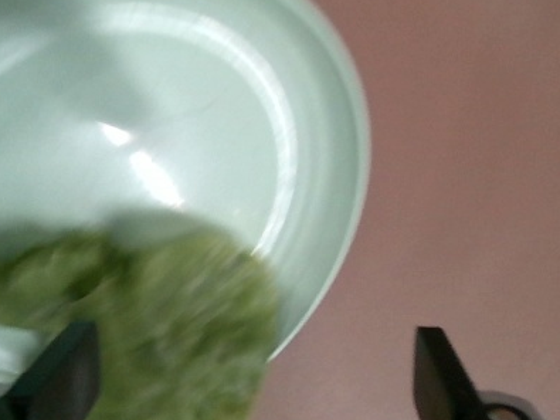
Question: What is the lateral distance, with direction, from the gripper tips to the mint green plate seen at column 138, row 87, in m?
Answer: 0.044 left

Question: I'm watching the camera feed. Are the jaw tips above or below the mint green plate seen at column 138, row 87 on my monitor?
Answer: below

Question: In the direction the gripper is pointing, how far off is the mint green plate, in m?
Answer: 0.037

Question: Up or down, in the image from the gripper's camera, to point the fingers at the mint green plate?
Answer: up

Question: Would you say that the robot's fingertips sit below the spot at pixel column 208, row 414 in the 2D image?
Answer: no

